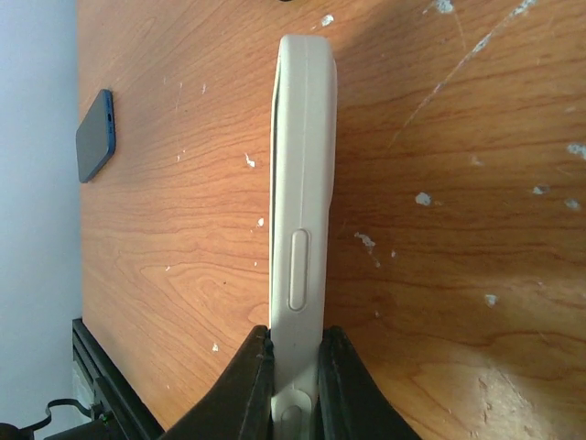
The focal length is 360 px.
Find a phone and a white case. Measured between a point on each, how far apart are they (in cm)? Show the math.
Phone: at (96, 133), depth ≈ 39.3 cm
White case: at (306, 82), depth ≈ 7.7 cm
Gap in the image plane ≈ 22.9 cm
Depth gap = 39.3 − 7.7 = 31.6 cm
Distance = √(gap in the image plane² + depth gap²) = √(22.9² + 31.6²) = 39.0 cm
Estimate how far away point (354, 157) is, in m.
0.129
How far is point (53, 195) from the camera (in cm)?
56.7
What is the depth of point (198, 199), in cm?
22.6
